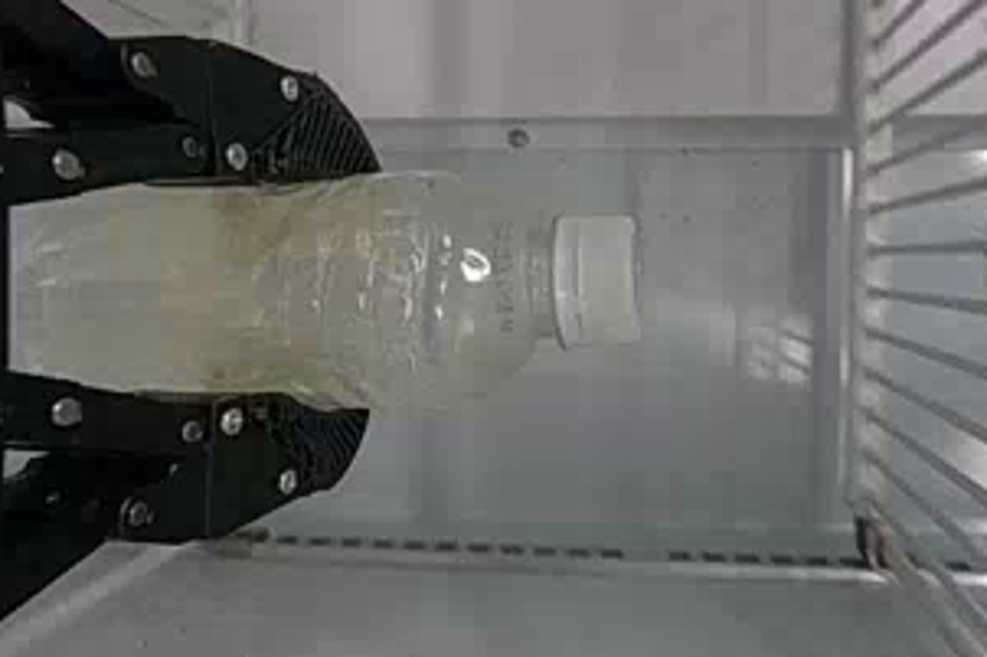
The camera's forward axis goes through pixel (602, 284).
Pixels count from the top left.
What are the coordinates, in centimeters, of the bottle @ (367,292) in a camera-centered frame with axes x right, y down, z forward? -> (-4.8, 0.2, 14.5)
